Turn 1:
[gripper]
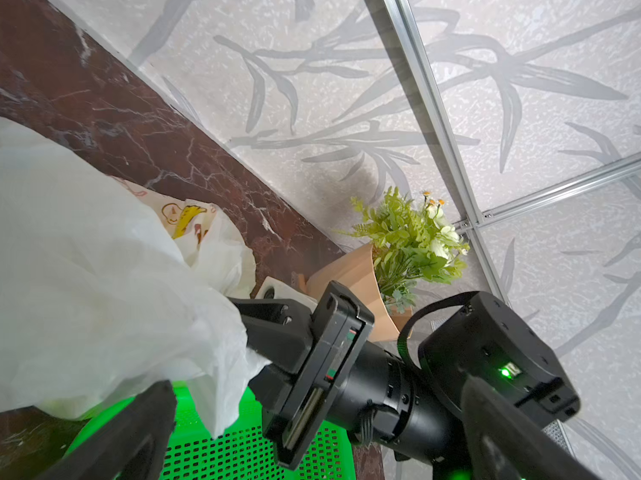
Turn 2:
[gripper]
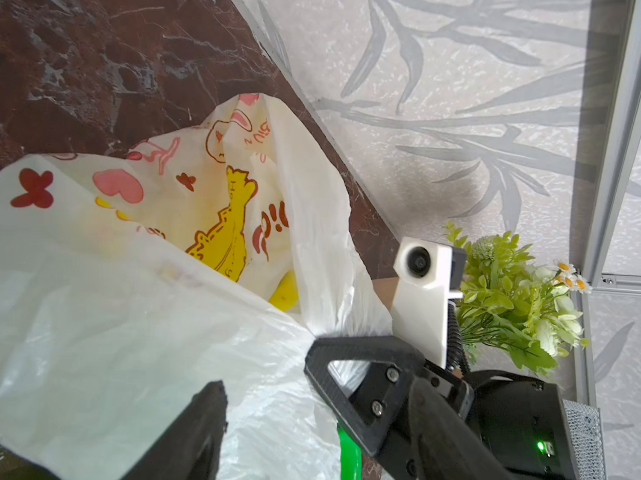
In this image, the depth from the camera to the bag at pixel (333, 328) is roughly 16.6 centimeters.
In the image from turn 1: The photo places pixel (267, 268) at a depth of 57.1 centimeters.
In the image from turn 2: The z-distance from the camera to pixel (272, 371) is 14.0 centimeters.
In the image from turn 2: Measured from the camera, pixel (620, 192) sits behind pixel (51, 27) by 20.6 centimeters.
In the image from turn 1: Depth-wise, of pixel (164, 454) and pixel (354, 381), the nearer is pixel (164, 454).
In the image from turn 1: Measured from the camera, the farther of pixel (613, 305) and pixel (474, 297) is pixel (613, 305).
